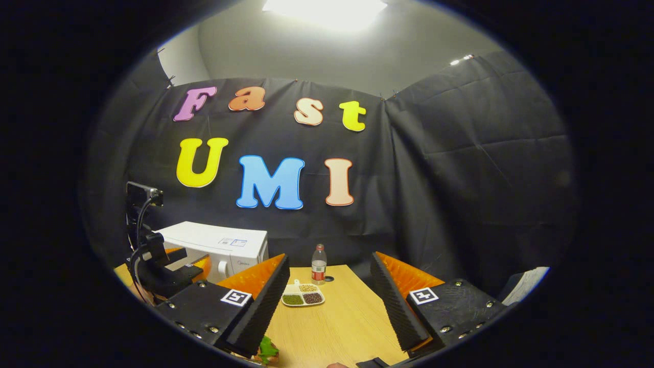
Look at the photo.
The surface at (431, 261) and the surface at (377, 152): which one is nearer to the camera? The surface at (431, 261).
How far back from the lens is the surface at (438, 138)? About 69 centimeters.
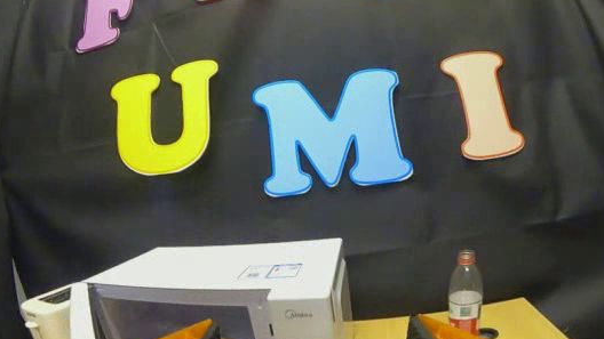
The surface at (8, 53) and the surface at (516, 325): which one is nearer to the camera? The surface at (516, 325).
How far back from the lens is the surface at (275, 148)? About 85 centimeters.
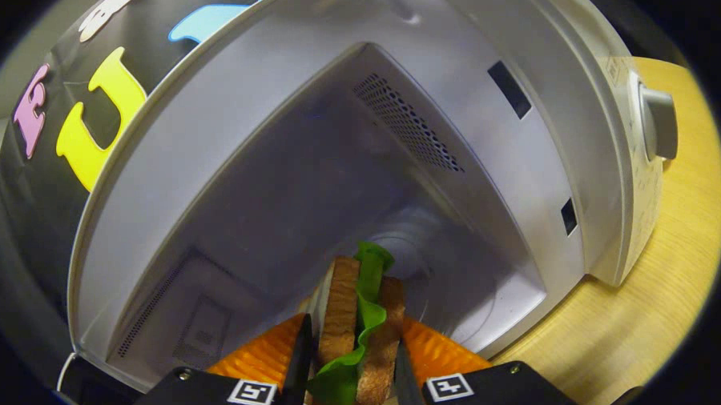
The surface at (352, 354) and the surface at (355, 300): which one is nearer to the camera? The surface at (352, 354).
How far back from the lens is the surface at (372, 390)? About 8 centimeters.
